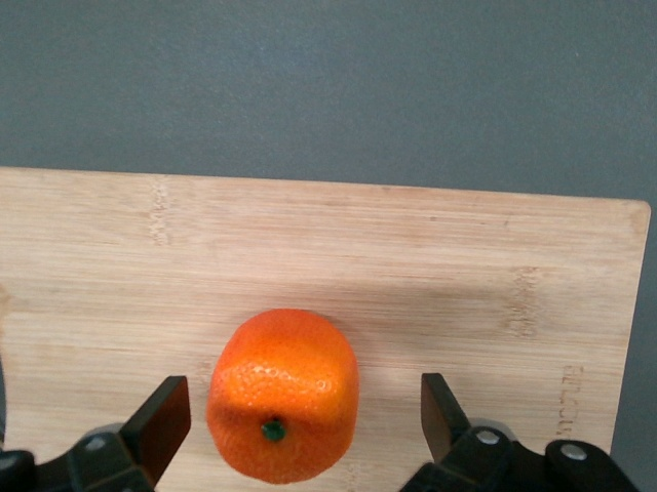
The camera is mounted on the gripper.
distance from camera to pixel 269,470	151mm.
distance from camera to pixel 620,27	190mm.
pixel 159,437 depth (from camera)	125mm.
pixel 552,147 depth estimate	198mm.
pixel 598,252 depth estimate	192mm.
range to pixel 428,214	192mm.
